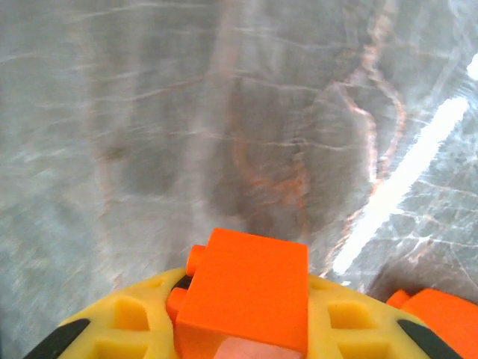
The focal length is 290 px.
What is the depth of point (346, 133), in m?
0.085
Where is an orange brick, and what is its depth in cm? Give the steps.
Location: (248, 293)
Endpoints: (186, 293), (307, 295)
Apparent span = sqrt((307 - 186)^2 + (295 - 293)^2) = 121 px
True span ≈ 2.9 cm
Distance = focal length * true span / apparent span = 290 * 2.9 / 121 = 7.0 cm
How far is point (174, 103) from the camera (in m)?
0.092
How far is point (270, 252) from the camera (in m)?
0.078
